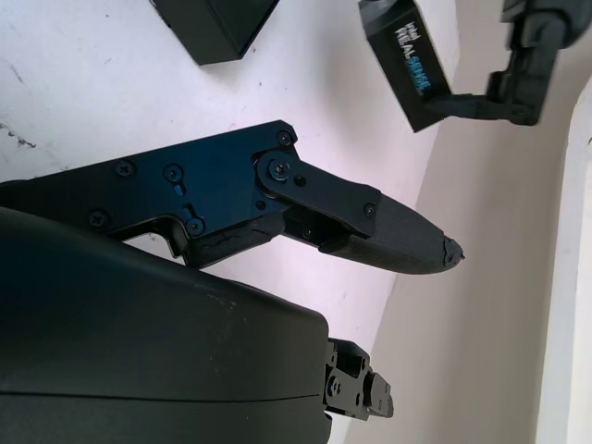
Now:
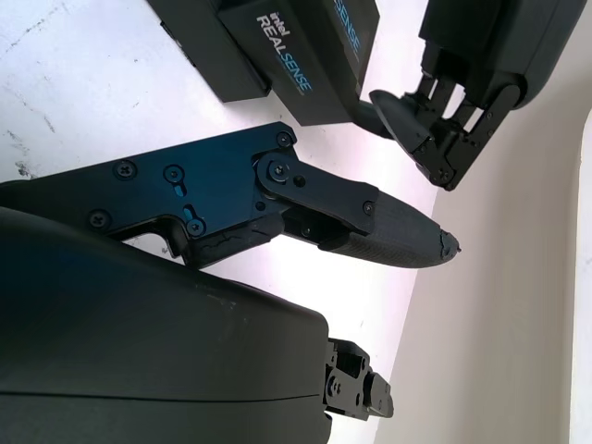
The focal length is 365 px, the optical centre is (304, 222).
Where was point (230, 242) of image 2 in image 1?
on the gripper
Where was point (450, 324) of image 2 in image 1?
[428, 300]
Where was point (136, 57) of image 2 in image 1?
[107, 12]
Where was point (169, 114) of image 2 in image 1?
[143, 73]
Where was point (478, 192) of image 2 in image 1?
[462, 174]
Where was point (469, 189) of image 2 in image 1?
[454, 170]
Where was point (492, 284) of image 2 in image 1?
[470, 263]
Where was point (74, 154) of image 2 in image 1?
[44, 107]
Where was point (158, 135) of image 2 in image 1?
[131, 94]
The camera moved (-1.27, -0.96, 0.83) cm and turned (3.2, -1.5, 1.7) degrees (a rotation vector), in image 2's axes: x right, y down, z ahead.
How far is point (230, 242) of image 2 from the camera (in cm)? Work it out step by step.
In image 1: it moves with the camera, so can't triangulate
Estimated depth ≈ 8.3 cm
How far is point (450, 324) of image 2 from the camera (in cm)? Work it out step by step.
In image 1: (428, 300)
Lens distortion: small
Without the rotation = (428, 300) rotated by (-3.2, 1.5, -1.7) degrees = (443, 318)
Disparity in x = 443 - 450 = -7 px, too small to triangulate
Estimated depth ≈ 75.9 cm
